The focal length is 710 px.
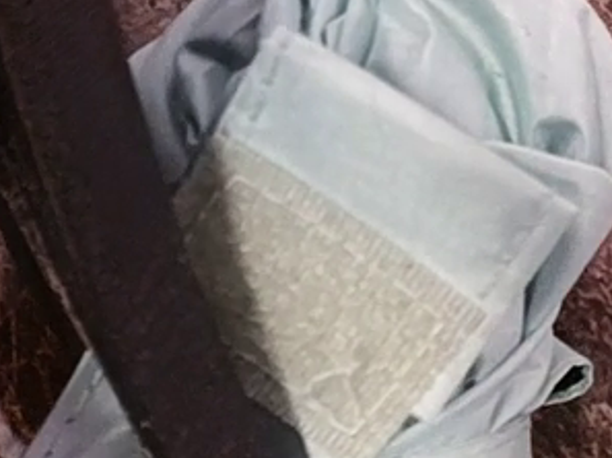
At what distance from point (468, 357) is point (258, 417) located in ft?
0.068

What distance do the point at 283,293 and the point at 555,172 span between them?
0.030 metres

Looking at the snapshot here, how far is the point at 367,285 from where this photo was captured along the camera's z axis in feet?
0.210

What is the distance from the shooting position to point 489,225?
2.46 inches

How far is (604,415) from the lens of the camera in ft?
0.399

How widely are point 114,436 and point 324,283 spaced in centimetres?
2.4

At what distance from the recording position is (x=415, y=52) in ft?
0.239

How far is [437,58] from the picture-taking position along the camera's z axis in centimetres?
7.3

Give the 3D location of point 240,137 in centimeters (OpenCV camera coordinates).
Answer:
(-0.6, -0.9, 6.5)

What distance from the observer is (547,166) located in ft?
0.223

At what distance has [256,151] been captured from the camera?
6.5 cm

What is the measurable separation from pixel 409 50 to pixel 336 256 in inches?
0.96

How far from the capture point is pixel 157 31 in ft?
0.500

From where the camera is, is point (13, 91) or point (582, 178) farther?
point (582, 178)

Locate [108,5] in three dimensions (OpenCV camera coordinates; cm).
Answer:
(-1.5, -1.7, 5.0)

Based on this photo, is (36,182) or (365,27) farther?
(365,27)

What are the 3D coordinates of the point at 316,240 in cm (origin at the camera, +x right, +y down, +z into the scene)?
(0.1, 0.1, 6.4)

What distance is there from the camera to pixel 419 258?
63 millimetres

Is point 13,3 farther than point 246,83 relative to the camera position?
No

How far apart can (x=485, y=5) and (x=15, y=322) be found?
11.2 centimetres
